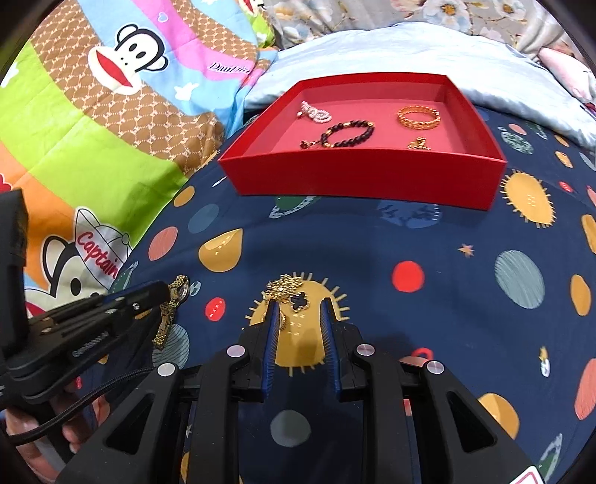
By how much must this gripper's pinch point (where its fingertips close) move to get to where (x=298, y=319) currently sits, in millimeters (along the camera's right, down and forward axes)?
(-2, 8, 16)

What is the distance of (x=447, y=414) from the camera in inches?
1.71

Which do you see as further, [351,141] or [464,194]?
[351,141]

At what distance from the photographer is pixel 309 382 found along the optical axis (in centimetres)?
12.1

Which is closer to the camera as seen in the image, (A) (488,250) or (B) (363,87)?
(A) (488,250)

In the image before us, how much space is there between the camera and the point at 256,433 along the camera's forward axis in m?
0.11

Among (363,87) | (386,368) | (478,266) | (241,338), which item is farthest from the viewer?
(363,87)

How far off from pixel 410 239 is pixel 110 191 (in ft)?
1.16

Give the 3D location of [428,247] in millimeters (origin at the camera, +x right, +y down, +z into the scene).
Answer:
(87, -2, 138)

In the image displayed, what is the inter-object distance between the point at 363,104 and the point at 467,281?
0.977 ft

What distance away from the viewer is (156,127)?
304mm

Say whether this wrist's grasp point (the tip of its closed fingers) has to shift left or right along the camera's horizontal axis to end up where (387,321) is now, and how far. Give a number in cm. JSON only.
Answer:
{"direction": "right", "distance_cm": 5.2}

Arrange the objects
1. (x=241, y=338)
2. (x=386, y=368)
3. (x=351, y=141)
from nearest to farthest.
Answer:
(x=386, y=368), (x=241, y=338), (x=351, y=141)

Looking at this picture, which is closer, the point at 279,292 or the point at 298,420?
the point at 298,420

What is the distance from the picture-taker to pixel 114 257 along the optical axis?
249 millimetres

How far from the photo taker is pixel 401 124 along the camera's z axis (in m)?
0.23

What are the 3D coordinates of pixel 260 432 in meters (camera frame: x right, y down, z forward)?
(-0.024, 0.111, 0.107)

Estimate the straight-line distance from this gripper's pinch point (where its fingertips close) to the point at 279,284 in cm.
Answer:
4.0

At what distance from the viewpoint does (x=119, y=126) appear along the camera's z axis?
0.26 metres

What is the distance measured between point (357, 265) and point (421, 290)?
4.7 centimetres

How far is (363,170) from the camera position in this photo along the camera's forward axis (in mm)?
158

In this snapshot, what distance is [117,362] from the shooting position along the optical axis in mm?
162

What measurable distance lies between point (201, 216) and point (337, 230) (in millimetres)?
156

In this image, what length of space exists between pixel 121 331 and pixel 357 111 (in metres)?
0.36

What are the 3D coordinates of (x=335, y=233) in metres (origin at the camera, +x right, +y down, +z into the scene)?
(0.027, -0.013, 0.171)

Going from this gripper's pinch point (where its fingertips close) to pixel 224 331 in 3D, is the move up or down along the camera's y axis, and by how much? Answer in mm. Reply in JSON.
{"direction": "down", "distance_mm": 22}

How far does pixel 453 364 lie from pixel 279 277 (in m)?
0.13
